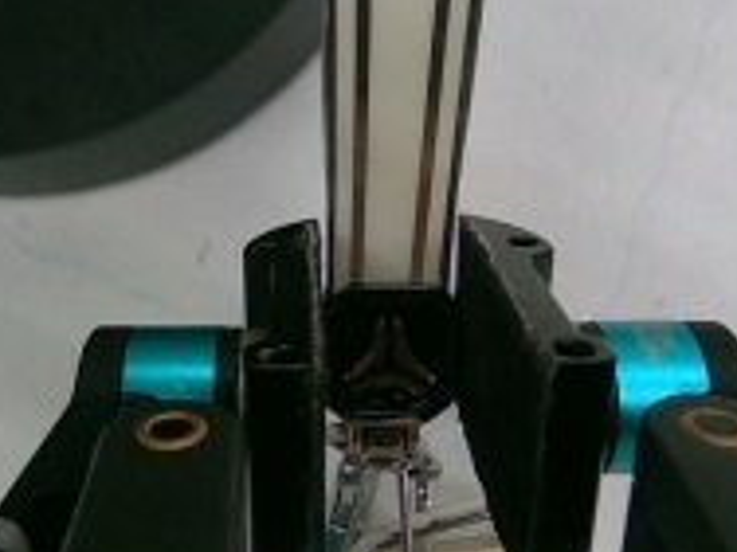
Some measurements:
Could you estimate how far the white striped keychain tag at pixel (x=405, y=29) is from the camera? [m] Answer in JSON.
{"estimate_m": 0.079}
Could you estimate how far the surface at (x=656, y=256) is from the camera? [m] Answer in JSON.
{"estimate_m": 0.164}
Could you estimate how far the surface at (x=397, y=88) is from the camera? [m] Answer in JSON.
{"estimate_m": 0.081}
